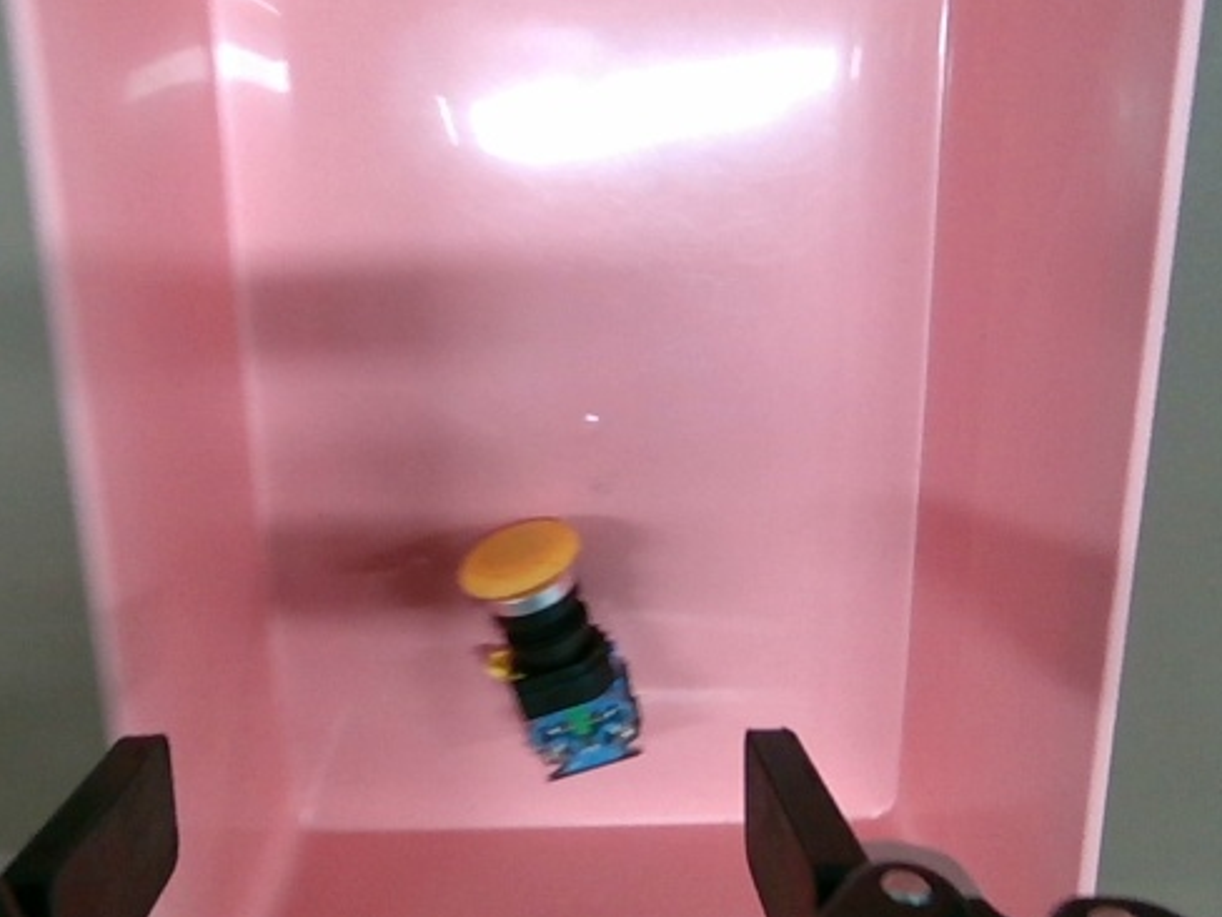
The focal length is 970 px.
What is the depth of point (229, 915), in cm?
29.7
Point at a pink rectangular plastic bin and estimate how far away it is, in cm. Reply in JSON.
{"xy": [672, 169], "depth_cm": 29.5}
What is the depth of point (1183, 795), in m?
0.344
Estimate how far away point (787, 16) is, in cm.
28.4
